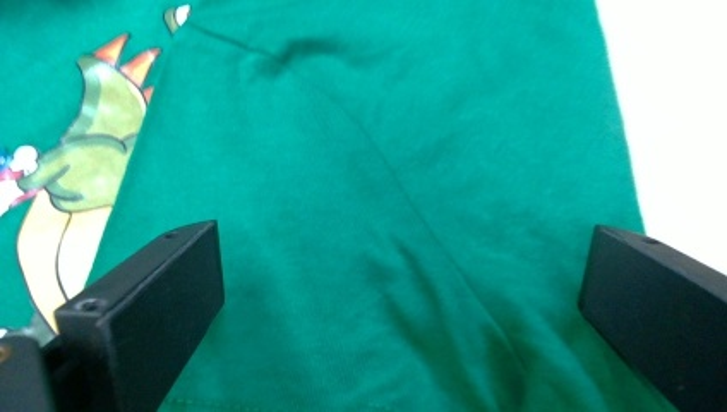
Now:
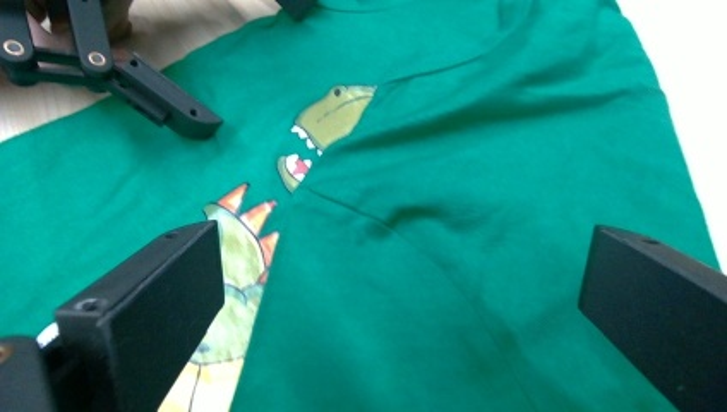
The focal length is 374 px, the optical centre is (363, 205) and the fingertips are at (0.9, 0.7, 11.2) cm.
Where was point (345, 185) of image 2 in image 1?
[232, 20]
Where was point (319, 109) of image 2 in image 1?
out of view
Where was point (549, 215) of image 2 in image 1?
[455, 51]
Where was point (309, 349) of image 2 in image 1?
[189, 184]
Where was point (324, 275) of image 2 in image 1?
[210, 114]
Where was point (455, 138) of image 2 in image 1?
out of view
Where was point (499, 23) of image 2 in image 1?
out of view
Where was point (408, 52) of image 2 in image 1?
out of view
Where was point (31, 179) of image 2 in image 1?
out of view
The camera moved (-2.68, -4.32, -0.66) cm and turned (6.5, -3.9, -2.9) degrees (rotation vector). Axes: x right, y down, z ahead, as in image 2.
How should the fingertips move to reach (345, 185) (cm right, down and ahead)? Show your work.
Same point in image 1: (232, 20)
Lens distortion: small
Without the rotation = (232, 20) rotated by (-6.5, 3.9, 2.9) degrees = (273, 68)
Disparity in y = 68 - 185 = -117 px
Pixels from centre = 68 - 205 = -137 px
Depth = (focal length * move down - pixels from centre * move ahead) / disparity = (374 * (-4.32) - (-137) * (-0.66)) / (-117) = (-1615.68 - 90.42) / (-117) = -1706.1 / (-117) = 14.6 cm
Right of the camera = (x - centre x) * depth / focal length = (345 - 363) * 14.6 / 374 = -0.7 cm
Down from the camera = (y - centre y) * depth / focal length = (185 - 205) * 14.6 / 374 = -0.8 cm
Offset = (right, down, depth) - fingertips = (-0.7, -0.8, 14.6) - (0.9, 0.7, 11.2) = (-1.6, -1.5, 3.4) cm
Between the fingers? no
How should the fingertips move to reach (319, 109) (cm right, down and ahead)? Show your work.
Same point in image 1: out of view, so can't triangulate
Depth ~ 17.8 cm
Right of the camera = (x - centre x) * depth / focal length = (319 - 363) * 17.8 / 374 = -2.1 cm
Down from the camera = (y - centre y) * depth / focal length = (109 - 205) * 17.8 / 374 = -4.6 cm
Offset = (right, down, depth) - fingertips = (-2.1, -4.6, 17.8) - (0.9, 0.7, 11.2) = (-3.0, -5.3, 6.6) cm
Between the fingers? no
